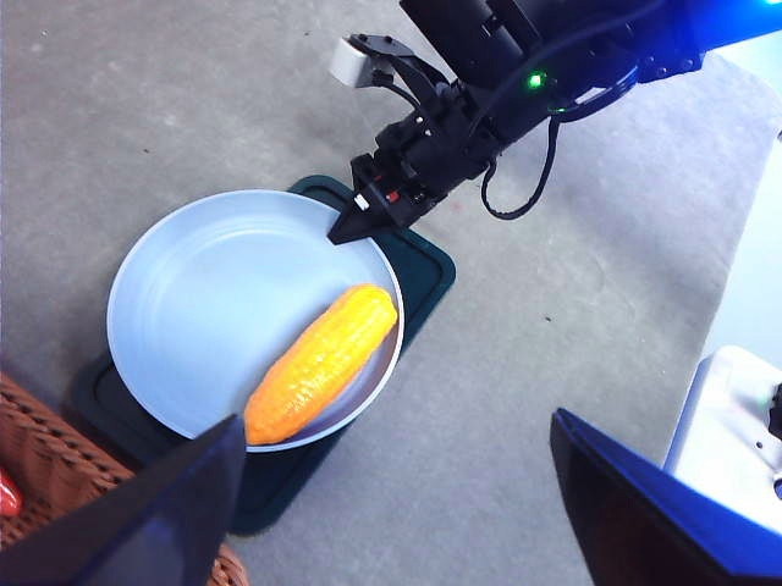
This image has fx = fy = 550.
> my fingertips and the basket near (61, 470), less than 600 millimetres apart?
yes
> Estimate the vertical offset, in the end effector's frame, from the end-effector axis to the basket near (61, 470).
down 123 millimetres
